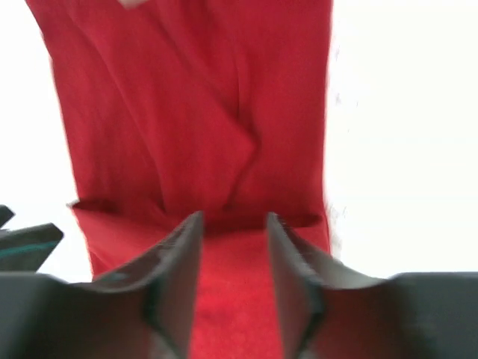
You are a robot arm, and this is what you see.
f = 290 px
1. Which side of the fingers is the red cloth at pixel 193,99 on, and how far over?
left by 0.029 metres
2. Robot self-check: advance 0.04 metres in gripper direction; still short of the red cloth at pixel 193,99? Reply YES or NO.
YES
